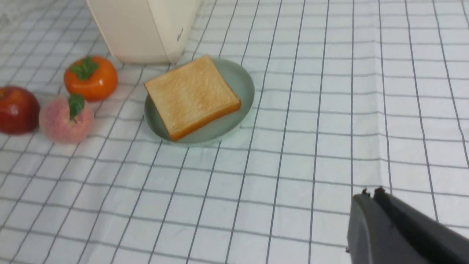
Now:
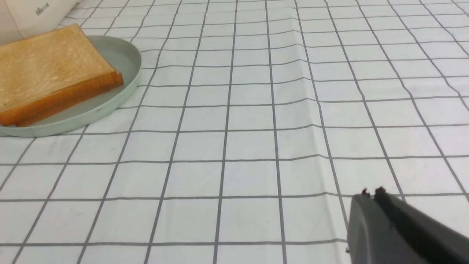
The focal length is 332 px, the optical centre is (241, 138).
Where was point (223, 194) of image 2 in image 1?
[314, 207]
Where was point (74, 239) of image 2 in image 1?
[226, 225]
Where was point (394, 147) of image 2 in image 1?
[439, 185]
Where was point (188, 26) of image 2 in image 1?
[285, 44]
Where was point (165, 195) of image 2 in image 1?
[276, 203]
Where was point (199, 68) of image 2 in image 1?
[295, 92]
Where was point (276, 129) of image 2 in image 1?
[352, 159]
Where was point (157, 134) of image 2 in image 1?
[268, 153]
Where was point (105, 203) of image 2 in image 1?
[240, 203]
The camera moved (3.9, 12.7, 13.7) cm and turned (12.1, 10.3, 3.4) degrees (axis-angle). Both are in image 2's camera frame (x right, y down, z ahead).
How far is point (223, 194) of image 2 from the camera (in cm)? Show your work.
Same point in image 1: (314, 207)
Lens distortion: small
Without the rotation = (314, 207) rotated by (-12.1, -10.3, -3.4) degrees = (262, 279)
Shift in y = 279 - 194 = 85 px
Pixels from centre = 279 - 138 = 141 px
Depth = (focal length * move down - pixels from centre * move ahead) / shift = (332 * 12.7 - 141 * 13.7) / 85 = (4216.4 - 1931.7) / 85 = 2284.7 / 85 = 26.9 cm
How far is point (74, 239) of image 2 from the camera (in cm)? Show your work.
Same point in image 1: (226, 225)
Lens distortion: small
Without the rotation = (226, 225) rotated by (-12.1, -10.3, -3.4) degrees = (169, 312)
Shift in x = 169 - 74 = 95 px
Pixels from centre = 169 - 241 = -72 px
Depth = (focal length * move right - pixels from centre * move ahead) / shift = (332 * 3.9 - (-72) * 13.7) / 95 = (1294.8 - (-986.4)) / 95 = 2281.2 / 95 = 24.0 cm
